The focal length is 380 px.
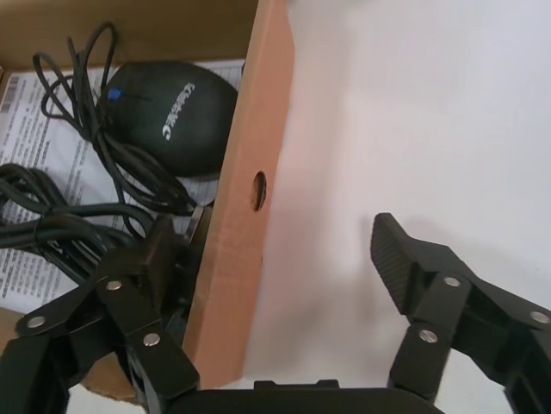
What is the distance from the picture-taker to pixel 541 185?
163mm

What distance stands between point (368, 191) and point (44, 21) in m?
0.208

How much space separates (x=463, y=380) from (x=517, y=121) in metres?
0.113

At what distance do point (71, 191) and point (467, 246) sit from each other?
218 millimetres

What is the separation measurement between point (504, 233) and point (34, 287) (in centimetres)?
25.3

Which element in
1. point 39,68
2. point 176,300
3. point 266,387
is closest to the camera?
point 266,387

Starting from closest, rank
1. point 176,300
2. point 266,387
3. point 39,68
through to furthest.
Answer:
point 266,387 → point 176,300 → point 39,68

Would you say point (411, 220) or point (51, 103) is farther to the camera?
point (51, 103)

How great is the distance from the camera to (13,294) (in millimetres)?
222

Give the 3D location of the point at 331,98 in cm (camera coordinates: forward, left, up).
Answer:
(19.5, -2.8, 5.5)

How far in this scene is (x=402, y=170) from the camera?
0.587 ft

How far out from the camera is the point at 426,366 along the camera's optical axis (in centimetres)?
7.8

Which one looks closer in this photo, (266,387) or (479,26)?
(266,387)

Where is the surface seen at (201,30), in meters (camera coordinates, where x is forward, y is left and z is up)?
(0.198, 0.040, 0.094)

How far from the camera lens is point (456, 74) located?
0.180 meters

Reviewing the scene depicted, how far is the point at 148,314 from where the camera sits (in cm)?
9.2

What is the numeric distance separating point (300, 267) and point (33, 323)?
118 millimetres

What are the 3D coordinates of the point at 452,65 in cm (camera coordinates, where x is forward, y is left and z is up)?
(18.2, -8.3, 6.6)

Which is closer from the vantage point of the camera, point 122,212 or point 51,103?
point 122,212

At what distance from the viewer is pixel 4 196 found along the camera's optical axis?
231mm

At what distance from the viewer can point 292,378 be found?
0.574 feet

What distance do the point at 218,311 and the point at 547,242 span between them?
13.6 cm

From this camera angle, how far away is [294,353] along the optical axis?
17.7 cm
